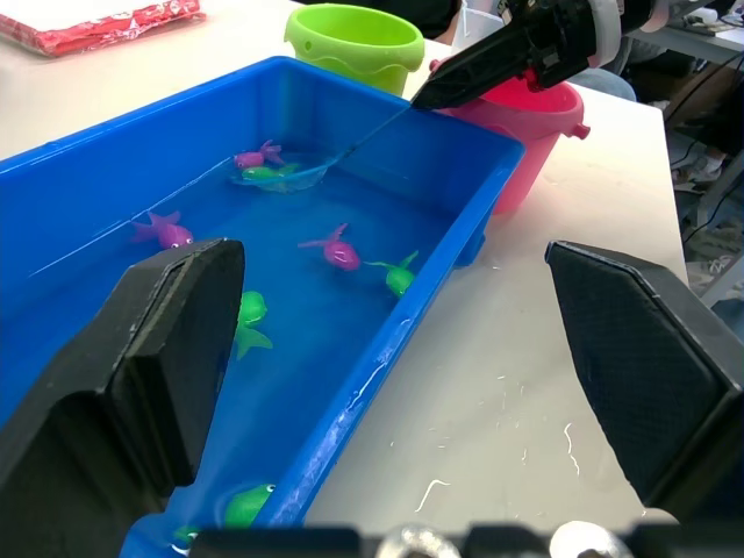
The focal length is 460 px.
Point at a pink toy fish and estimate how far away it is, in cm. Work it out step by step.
Location: (164, 229)
Edges: (136, 230), (188, 230)
Apparent size = 188 − 136 = 52 px
Physical size ≈ 2.9 cm
Depth = focal length × physical size / apparent size = 460 × 2.9 / 52 = 25.7 cm
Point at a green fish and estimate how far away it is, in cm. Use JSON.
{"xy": [396, 278], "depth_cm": 26.1}
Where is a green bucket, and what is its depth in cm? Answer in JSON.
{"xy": [373, 47], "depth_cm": 31.1}
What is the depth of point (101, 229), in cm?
24.5
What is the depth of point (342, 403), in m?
0.14
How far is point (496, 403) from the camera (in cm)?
23.2
